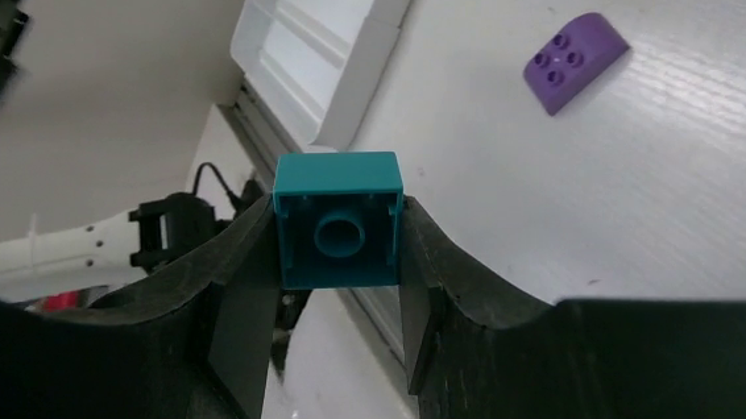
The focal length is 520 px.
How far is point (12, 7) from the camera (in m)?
0.238
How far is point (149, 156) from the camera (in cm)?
79.4
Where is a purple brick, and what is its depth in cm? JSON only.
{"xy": [588, 45], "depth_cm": 30.4}
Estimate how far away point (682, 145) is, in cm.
27.3
